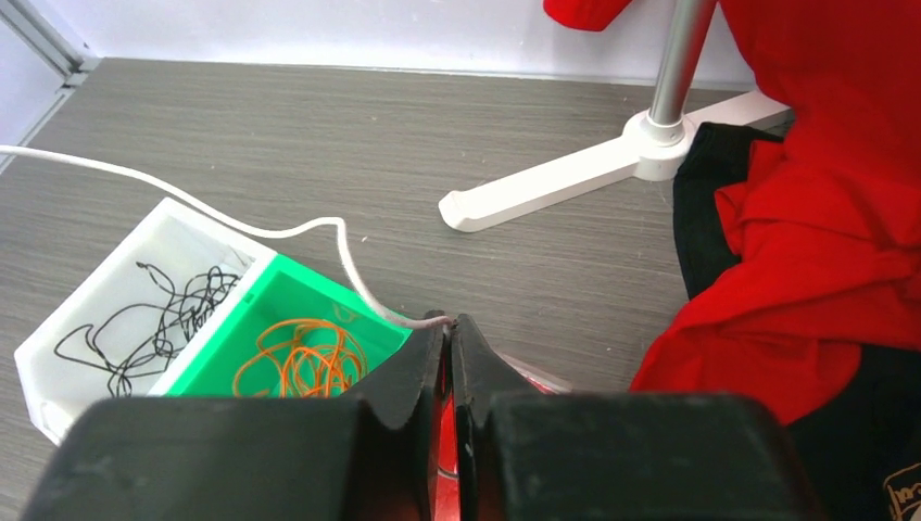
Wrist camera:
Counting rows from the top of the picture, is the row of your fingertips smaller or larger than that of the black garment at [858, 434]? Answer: The row number is smaller for the fingertips.
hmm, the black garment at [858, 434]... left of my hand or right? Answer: Right, judging by the image.
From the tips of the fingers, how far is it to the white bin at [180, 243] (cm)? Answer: My estimate: 29.4 cm.
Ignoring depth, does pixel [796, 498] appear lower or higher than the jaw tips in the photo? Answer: In the photo, pixel [796, 498] appears lower than the jaw tips.
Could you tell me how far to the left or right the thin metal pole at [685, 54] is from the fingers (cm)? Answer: That's 15.6 cm right.
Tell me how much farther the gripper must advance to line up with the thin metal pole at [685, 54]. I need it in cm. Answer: 22.0 cm more.
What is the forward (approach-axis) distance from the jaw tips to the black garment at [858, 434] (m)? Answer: The black garment at [858, 434] is 0.008 m ahead.
